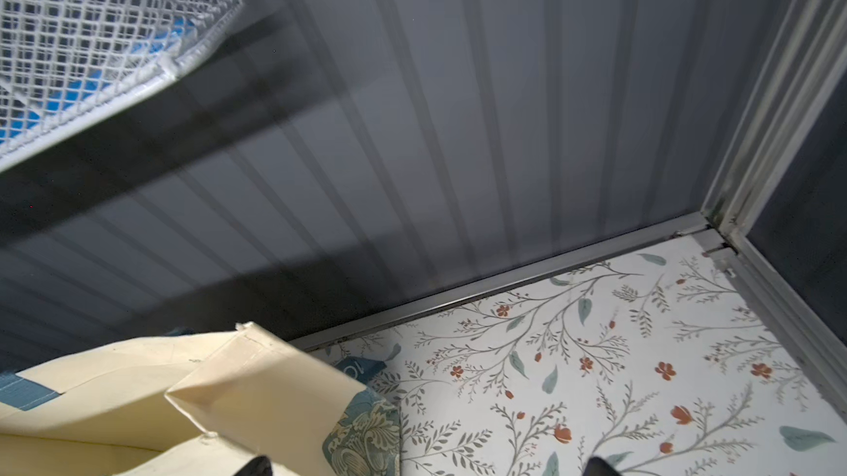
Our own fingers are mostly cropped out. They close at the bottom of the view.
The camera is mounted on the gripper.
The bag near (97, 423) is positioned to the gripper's left.
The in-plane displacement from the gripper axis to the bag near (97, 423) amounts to 33.9 centimetres left and 17.6 centimetres down.
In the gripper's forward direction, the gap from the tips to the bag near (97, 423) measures 17.5 centimetres.
